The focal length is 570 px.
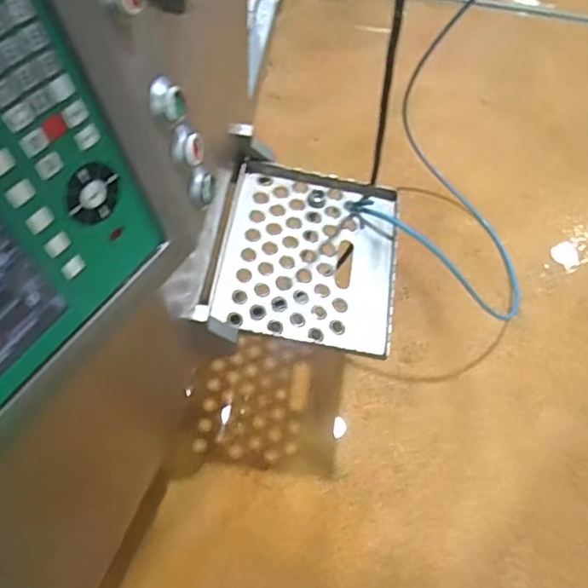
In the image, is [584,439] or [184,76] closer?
[184,76]

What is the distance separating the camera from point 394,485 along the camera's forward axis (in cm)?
140.0

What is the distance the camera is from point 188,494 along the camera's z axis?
1.35 m

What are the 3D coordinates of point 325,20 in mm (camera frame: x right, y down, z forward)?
(130, -1142, 2391)

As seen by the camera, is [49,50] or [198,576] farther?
[198,576]

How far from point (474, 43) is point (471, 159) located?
0.52 m

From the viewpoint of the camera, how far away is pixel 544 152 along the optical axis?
6.946ft

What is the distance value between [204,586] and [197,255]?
74.8cm

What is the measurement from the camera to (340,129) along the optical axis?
2.03 m

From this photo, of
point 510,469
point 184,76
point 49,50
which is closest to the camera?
point 49,50

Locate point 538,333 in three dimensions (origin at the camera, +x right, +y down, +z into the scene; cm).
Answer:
(70.4, 11.4, 165.5)

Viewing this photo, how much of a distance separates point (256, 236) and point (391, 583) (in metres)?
0.83

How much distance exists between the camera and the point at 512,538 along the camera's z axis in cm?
134.7

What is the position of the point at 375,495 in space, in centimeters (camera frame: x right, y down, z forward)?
(19.6, 48.5, 138.2)

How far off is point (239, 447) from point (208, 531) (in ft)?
0.67

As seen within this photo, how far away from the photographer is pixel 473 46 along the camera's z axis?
7.351 feet

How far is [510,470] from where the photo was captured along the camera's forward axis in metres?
1.44

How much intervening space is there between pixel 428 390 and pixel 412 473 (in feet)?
0.76

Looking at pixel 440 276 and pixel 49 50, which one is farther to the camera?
pixel 440 276

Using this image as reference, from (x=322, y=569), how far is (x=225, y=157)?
37.01 inches

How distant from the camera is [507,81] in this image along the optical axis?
7.357 ft

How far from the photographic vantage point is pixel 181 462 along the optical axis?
1.37 metres

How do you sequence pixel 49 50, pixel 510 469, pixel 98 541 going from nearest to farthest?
pixel 49 50
pixel 98 541
pixel 510 469
